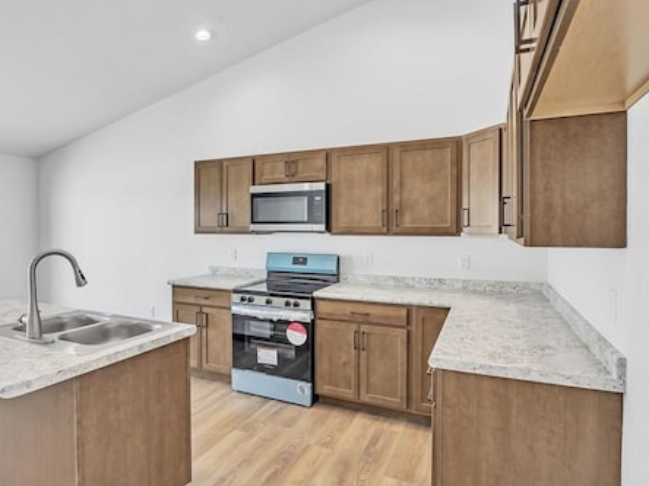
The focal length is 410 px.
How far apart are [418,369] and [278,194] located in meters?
1.88

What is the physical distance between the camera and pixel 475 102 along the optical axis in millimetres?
3221

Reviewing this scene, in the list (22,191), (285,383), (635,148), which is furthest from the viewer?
(22,191)

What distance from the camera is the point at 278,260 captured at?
12.9ft

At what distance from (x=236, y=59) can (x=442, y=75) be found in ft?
6.69

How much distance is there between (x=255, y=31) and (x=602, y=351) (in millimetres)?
3504

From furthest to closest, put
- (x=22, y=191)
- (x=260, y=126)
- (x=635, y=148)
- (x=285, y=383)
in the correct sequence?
(x=22, y=191)
(x=260, y=126)
(x=285, y=383)
(x=635, y=148)

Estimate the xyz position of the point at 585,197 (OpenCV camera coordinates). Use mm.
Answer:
(952, -168, 1535)

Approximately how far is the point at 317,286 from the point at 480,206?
1505mm

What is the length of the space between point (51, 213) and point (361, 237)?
456cm

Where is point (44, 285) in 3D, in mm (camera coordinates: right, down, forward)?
(-3955, 592, 5669)

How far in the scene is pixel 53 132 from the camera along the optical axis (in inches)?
193

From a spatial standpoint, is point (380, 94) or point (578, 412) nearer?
point (578, 412)

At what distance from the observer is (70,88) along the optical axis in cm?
395

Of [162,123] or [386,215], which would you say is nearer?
[386,215]

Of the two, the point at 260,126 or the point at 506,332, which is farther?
the point at 260,126

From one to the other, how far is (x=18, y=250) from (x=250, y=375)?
4293mm

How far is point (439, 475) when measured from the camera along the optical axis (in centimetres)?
166

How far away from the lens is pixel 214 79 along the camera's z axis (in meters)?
4.27

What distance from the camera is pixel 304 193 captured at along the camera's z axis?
3594 millimetres

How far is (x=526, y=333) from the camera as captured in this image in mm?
2019

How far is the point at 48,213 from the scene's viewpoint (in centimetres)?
560

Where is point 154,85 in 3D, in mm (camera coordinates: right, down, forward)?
(-1799, -1668, 4219)
